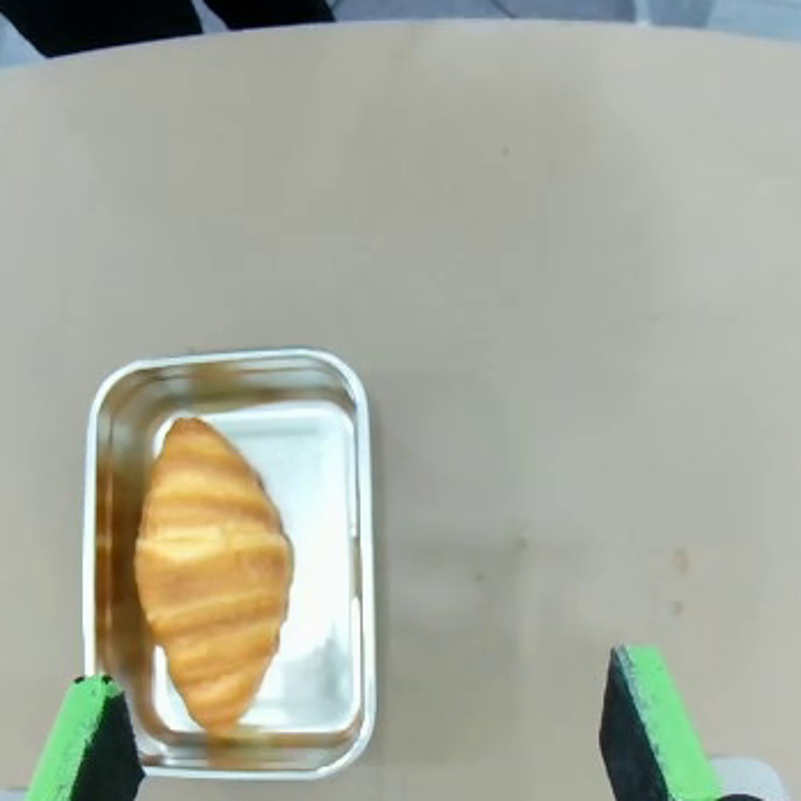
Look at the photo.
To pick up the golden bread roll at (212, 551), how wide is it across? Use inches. Approx. 2.7in.
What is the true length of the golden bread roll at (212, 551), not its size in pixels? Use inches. Approx. 5.5in.
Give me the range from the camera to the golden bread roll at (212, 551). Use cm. Approx. 35.7cm.
